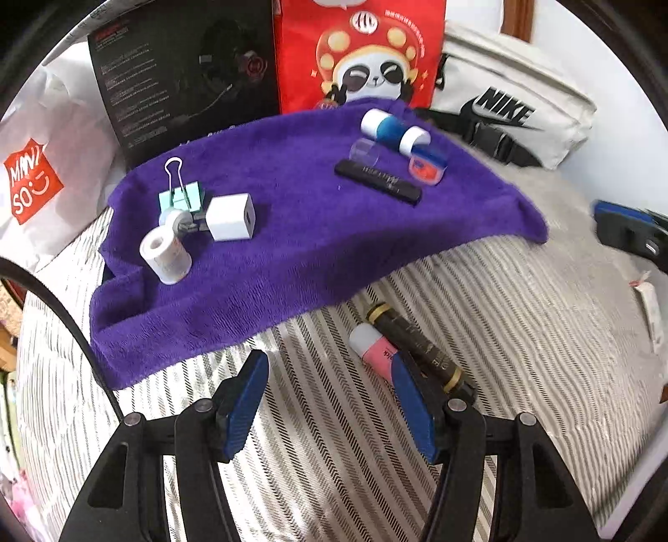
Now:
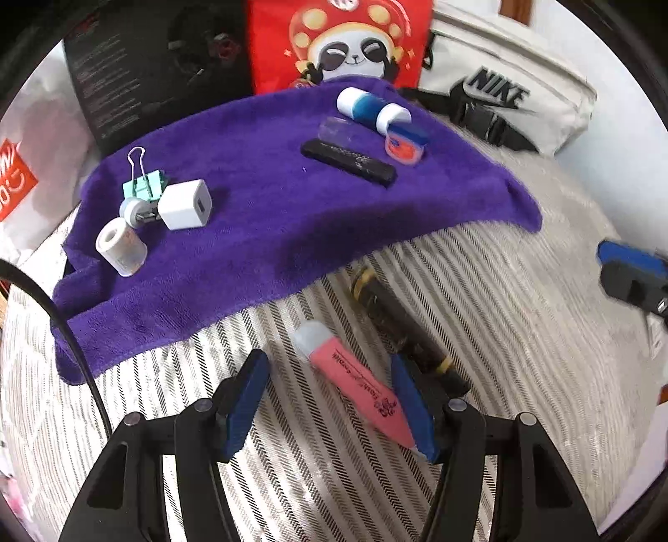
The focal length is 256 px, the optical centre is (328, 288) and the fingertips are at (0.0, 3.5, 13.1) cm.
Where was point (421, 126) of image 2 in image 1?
[439, 148]
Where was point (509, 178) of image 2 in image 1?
[519, 196]
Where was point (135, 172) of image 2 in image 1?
[172, 183]
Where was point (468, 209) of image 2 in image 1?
[485, 226]
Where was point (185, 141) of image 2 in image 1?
[217, 155]
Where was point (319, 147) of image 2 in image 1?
[351, 167]
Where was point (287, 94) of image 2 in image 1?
[314, 114]
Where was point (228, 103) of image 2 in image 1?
[258, 120]
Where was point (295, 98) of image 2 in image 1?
[322, 118]
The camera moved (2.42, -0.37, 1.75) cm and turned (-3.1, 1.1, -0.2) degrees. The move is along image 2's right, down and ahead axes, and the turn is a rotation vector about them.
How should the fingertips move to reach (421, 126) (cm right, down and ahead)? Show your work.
In image 1: (439, 148)
Lens distortion: too large to triangulate
Depth: about 19.8 cm
Right of the camera: about 8.9 cm
Down from the camera: about -15.6 cm
From the fingertips = (right, down, depth) - fingertips = (8.9, -15.6, 19.8) - (0.0, 3.5, 13.1) = (8.9, -19.1, 6.7) cm
Would closing now pinch that exact spot? no
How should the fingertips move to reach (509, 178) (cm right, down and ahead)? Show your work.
In image 1: (519, 196)
Lens distortion: too large to triangulate
Depth: about 14.3 cm
Right of the camera: about 13.6 cm
Down from the camera: about -8.3 cm
From the fingertips = (right, down, depth) - fingertips = (13.6, -8.3, 14.3) - (0.0, 3.5, 13.1) = (13.6, -11.8, 1.2) cm
Would closing now pinch that exact spot? no
